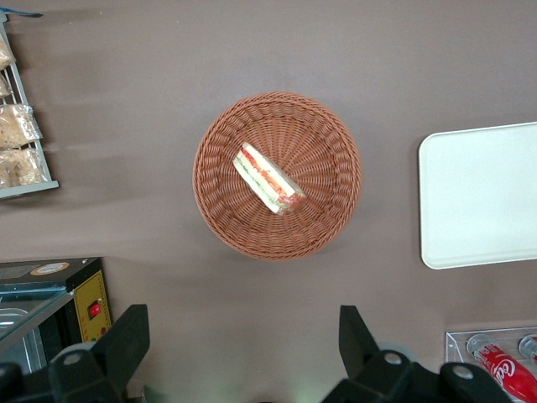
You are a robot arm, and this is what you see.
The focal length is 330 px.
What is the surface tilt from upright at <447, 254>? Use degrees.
90

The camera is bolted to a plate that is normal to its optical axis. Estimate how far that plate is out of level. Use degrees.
10

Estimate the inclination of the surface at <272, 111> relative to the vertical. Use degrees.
32

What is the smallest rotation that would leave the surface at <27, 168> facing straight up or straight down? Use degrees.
3

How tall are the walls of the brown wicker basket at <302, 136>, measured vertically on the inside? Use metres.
0.044

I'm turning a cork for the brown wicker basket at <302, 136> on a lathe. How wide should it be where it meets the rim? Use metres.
0.275

